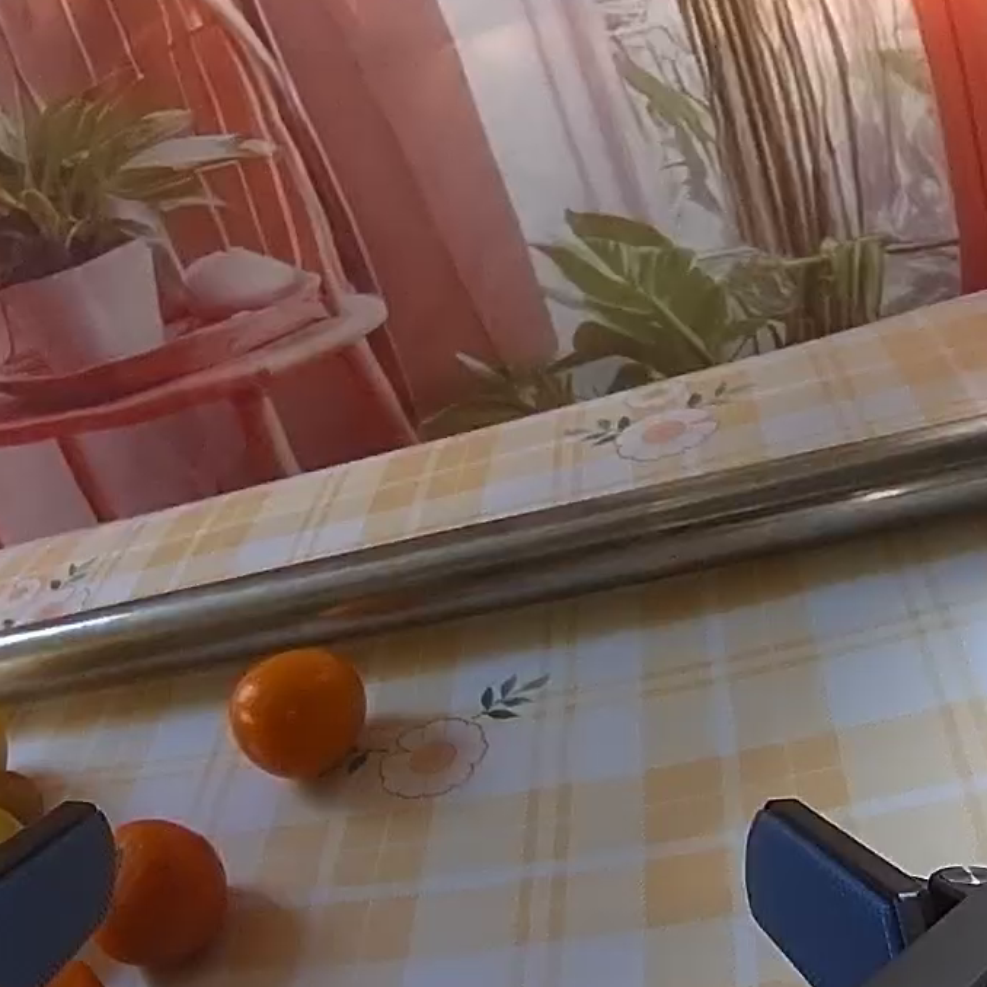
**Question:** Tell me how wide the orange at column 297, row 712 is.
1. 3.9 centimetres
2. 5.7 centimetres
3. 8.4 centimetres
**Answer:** 1. 3.9 centimetres

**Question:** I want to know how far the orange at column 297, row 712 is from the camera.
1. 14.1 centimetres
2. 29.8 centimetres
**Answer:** 2. 29.8 centimetres

